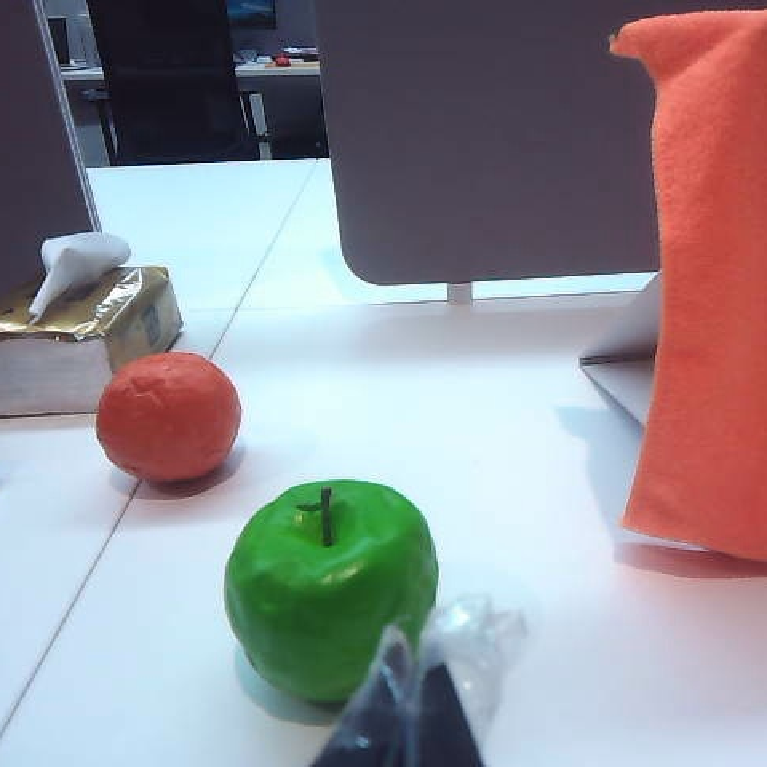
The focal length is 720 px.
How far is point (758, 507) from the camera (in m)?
0.316
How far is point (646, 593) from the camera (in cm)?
32.9
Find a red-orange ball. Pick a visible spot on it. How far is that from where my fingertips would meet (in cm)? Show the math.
Where the fingertips would meet: pixel (412, 676), depth ≈ 9.5 cm
Red-orange ball: pixel (170, 411), depth ≈ 37.5 cm
Ahead = object depth - fingertip depth = 37.5 - 9.5 = 28.0 cm
Right of the fingertips ≈ -15.2 cm
Down from the fingertips ≈ -2.5 cm
Straight-line distance = √(ahead² + right² + down²) = √(28.0² + (-15.2)² + (-2.5)²) = 32.0 cm
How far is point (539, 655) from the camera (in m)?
0.299
